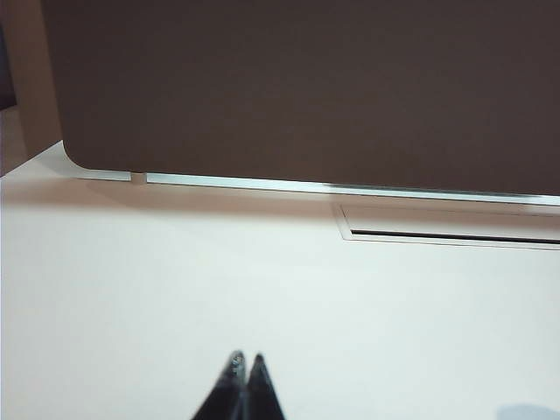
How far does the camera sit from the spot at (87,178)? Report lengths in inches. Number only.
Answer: 25.4
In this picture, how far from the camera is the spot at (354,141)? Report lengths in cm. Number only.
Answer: 60.2
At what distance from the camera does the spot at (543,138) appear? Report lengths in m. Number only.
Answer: 0.613
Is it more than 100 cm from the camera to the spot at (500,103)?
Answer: no
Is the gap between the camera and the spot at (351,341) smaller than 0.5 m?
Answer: yes
